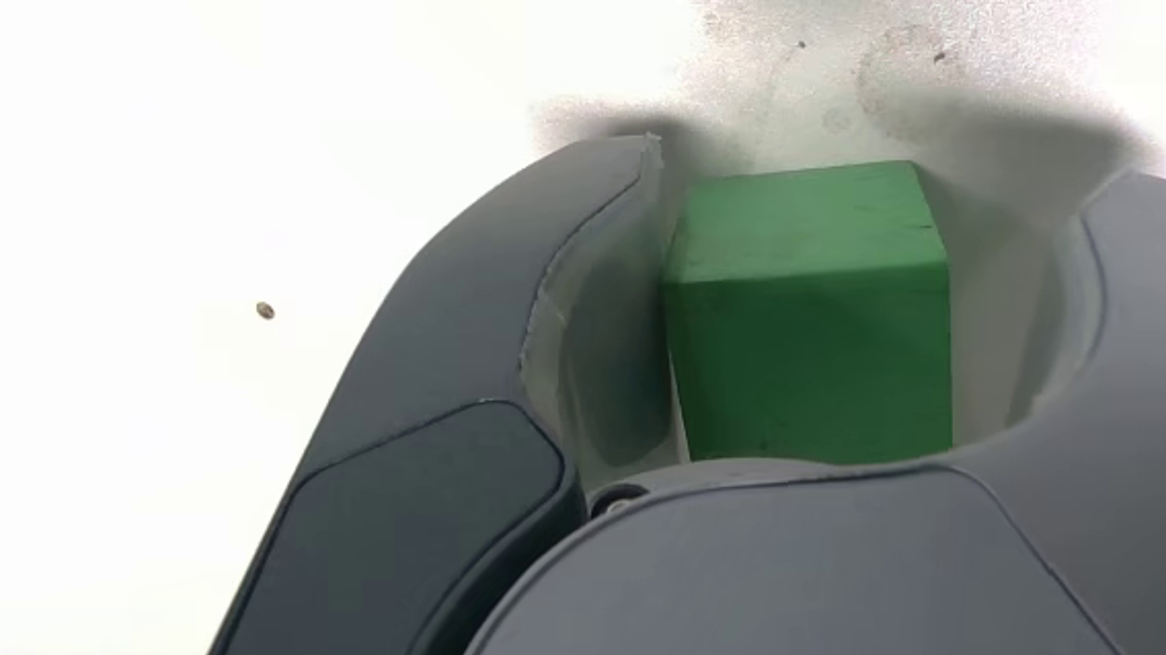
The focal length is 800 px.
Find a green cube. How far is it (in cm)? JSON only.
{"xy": [811, 311], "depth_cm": 11.2}
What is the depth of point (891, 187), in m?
0.133
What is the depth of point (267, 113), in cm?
16.1
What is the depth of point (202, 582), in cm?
22.6
